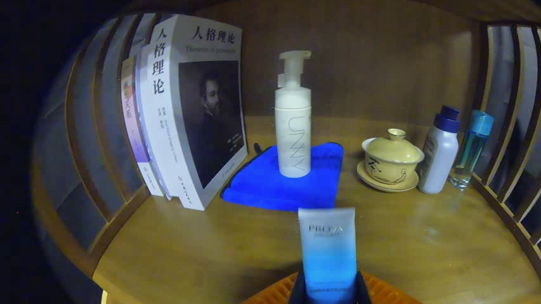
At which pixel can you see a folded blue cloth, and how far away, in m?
(283, 180), 0.250 m

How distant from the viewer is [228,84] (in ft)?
0.924

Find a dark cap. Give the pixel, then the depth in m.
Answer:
[446,123], 0.177 m

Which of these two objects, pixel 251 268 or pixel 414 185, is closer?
pixel 251 268

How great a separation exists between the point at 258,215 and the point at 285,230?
4.1cm

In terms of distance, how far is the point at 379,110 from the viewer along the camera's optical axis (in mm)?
295

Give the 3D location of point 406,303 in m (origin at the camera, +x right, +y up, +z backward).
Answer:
(0.063, -0.086, -0.059)

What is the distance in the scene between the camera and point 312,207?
210 mm

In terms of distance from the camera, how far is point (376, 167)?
8.79 inches

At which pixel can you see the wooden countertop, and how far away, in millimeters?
[191,256], 173 millimeters

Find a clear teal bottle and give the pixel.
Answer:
[470, 148]

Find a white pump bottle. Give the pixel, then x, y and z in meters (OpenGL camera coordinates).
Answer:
(293,123), at (0.024, 0.038, -0.234)

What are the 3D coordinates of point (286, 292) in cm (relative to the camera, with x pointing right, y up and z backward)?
(0.3, -9.3, -9.5)

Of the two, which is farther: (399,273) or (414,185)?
(414,185)

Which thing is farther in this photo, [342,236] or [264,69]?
[264,69]

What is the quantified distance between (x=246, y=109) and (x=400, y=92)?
0.252m

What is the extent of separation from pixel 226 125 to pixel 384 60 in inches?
10.17

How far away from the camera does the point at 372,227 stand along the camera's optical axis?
0.179 meters

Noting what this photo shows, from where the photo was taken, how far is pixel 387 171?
0.213m

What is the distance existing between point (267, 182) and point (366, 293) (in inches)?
7.17

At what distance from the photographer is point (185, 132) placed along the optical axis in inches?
8.19

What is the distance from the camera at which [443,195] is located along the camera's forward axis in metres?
0.206

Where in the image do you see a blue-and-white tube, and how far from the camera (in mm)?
[328,256], 107 mm
